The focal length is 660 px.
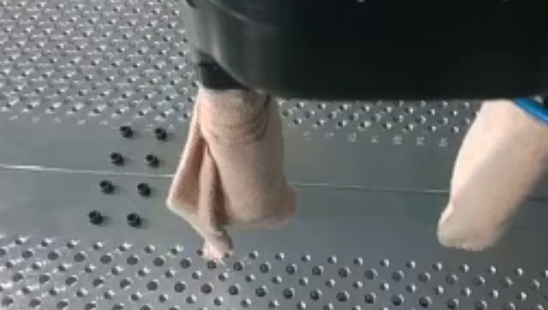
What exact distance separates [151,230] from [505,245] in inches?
10.82

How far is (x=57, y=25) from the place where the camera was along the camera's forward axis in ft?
2.283

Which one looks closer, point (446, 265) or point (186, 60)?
point (446, 265)

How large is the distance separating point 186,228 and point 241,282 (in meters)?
0.066

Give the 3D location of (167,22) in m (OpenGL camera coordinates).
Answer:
(-0.108, 0.134, -0.690)

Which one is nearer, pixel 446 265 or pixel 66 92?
pixel 446 265

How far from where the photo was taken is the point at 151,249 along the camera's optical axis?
517 mm

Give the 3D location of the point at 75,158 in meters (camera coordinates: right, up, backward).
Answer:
(-0.167, -0.003, -0.581)

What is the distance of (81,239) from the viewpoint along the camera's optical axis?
1.733 feet

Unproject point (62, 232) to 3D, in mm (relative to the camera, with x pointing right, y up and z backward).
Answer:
(-163, -60, -533)

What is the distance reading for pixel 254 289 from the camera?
49.1 centimetres

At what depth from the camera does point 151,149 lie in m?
0.582

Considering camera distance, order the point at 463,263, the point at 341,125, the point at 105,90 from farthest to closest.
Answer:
1. the point at 105,90
2. the point at 341,125
3. the point at 463,263

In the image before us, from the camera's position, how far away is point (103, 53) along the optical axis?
2.179ft

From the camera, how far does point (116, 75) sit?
25.33 inches

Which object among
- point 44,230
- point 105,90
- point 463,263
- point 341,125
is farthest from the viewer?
point 105,90

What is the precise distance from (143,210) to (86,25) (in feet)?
0.810

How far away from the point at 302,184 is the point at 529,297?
0.197m

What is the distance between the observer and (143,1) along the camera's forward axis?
715 millimetres

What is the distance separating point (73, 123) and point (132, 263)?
0.162 m

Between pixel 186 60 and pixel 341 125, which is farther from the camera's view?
pixel 186 60

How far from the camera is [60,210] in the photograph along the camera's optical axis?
0.547 m

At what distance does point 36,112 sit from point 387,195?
0.323 m
